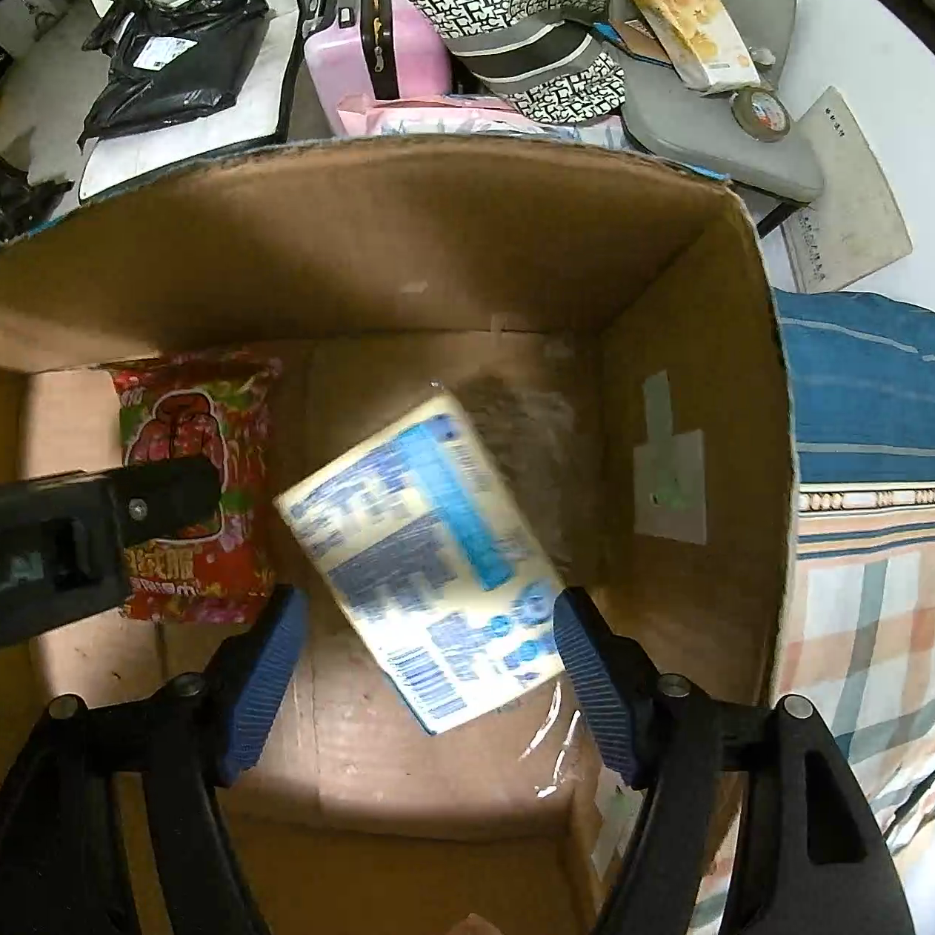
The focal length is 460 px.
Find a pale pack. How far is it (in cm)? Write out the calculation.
Position in the image: (424, 550)
Endpoints: (351, 625), (523, 517)
Apparent span = √((523 - 351)² + (625 - 517)²) = 203 px
Real span ≈ 5.7 cm
Depth = focal length × real span / apparent span = 460 × 5.7 / 203 = 12.9 cm
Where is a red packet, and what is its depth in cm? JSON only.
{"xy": [244, 490], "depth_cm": 15.5}
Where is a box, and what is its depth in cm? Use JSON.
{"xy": [357, 217], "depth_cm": 9.5}
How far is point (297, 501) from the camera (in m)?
0.127
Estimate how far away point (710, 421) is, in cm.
9.2
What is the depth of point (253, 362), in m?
0.156
